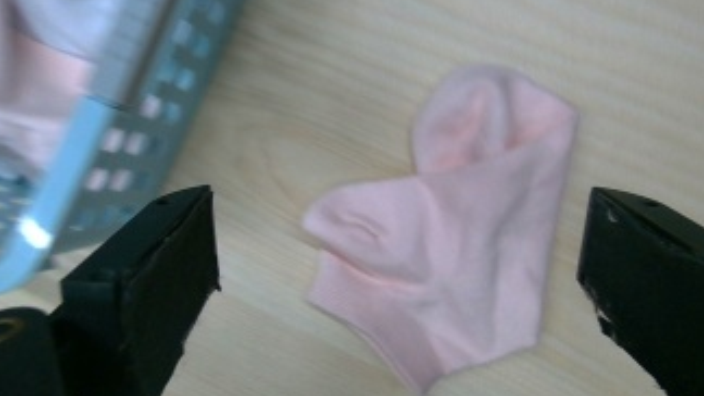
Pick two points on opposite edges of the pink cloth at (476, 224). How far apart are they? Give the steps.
Actual size ≈ 12.6 cm
Edges: (361, 334), (575, 130)
Size in the image = √((575 - 361)² + (334 - 130)²) = 296 px
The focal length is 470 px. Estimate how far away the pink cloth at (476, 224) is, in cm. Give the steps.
Distance from the camera = focal length · actual size / size in the image = 470 · 12.6 / 296 = 20.0 cm
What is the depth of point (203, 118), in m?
0.214
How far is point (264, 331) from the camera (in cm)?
20.9
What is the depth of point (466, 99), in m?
0.203
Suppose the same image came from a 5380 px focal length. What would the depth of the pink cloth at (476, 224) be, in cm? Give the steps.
Distance from the camera = focal length · actual size / size in the image = 5380 · 12.6 / 296 = 229.0 cm
